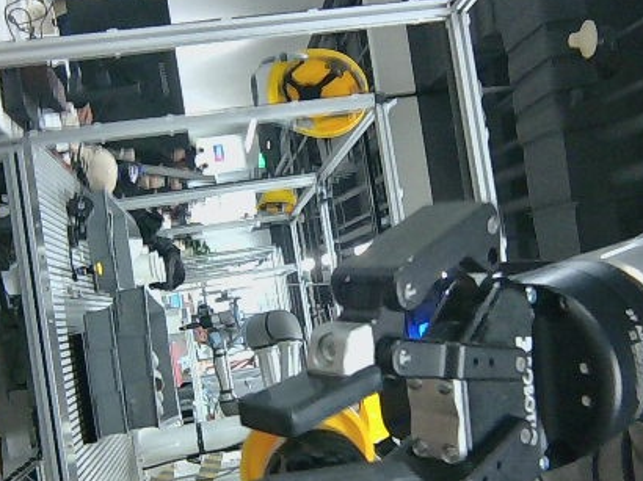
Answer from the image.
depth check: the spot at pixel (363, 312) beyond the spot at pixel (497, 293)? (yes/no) no
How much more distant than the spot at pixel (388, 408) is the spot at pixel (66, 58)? approximately 1.138 meters
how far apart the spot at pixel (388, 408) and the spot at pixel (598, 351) approximately 0.074 meters
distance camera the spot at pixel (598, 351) approximately 0.247 meters
